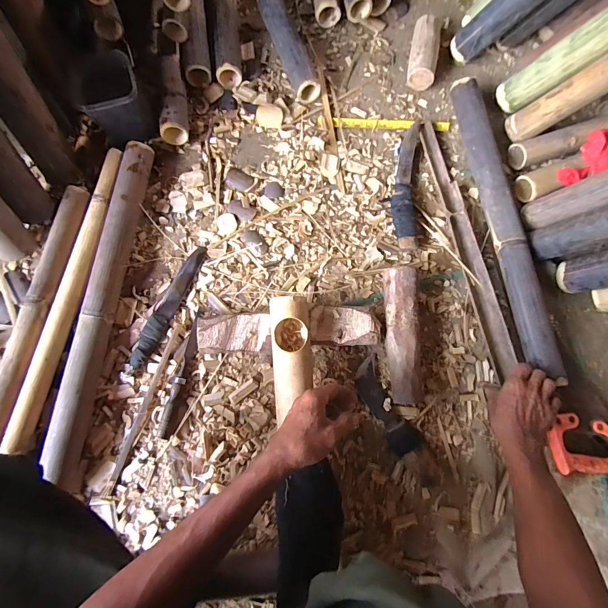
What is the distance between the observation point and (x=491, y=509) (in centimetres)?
58.9

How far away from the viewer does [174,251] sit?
67.0cm

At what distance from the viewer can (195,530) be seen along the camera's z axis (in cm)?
33.8

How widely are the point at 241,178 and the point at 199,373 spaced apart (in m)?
0.413

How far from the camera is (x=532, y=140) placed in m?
0.690

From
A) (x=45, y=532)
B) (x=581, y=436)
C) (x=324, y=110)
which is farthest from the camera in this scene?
(x=324, y=110)

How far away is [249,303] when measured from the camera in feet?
2.152

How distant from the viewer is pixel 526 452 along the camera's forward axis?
0.476m

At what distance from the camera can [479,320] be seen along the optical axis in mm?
651

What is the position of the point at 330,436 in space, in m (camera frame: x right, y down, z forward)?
(0.033, 0.165, 0.410)

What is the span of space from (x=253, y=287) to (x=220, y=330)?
0.382 feet

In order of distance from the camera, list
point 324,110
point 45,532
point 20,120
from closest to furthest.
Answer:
1. point 45,532
2. point 20,120
3. point 324,110

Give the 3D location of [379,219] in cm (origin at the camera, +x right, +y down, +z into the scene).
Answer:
(15.9, -17.9, 69.9)

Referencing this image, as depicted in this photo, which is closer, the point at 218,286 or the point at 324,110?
the point at 218,286

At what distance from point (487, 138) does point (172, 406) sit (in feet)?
2.665

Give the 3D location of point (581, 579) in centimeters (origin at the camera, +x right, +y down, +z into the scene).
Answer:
(28.5, 28.3, 34.0)

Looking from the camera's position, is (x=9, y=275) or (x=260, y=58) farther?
(x=260, y=58)

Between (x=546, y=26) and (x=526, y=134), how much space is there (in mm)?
280

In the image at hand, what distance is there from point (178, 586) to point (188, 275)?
48.7 centimetres

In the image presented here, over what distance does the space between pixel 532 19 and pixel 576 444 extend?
33.76 inches

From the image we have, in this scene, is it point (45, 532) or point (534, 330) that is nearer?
point (45, 532)

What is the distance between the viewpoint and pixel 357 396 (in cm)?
63.2

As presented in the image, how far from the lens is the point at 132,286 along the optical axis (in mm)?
653
